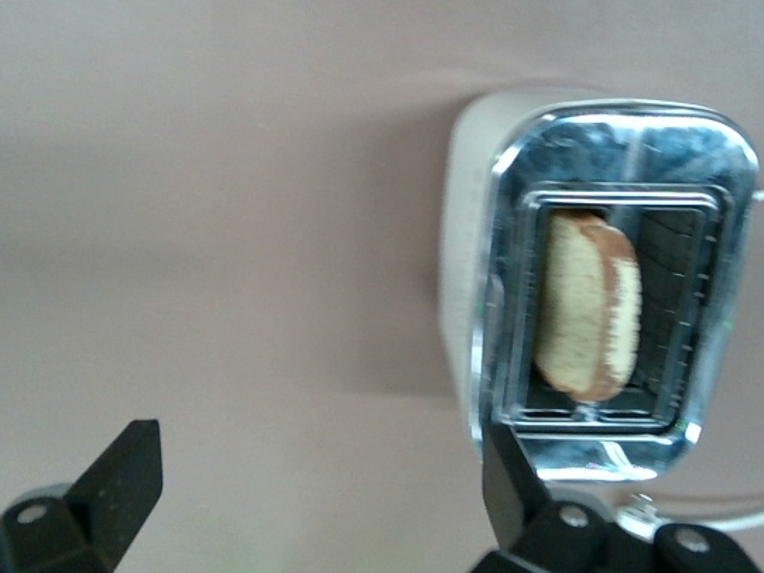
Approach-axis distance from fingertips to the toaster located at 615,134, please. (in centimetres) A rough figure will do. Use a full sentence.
Projected onto the approach axis, the distance from the fingertips to the toaster located at 615,134 comes to 14 centimeters.
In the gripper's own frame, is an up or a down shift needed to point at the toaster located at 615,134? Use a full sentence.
In the gripper's own frame, the vertical direction toward the toaster located at 615,134 is up.
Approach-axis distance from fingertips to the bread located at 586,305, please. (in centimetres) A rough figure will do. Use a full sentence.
Projected onto the approach axis, the distance from the fingertips to the bread located at 586,305 comes to 14 centimeters.
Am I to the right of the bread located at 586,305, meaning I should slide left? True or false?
false
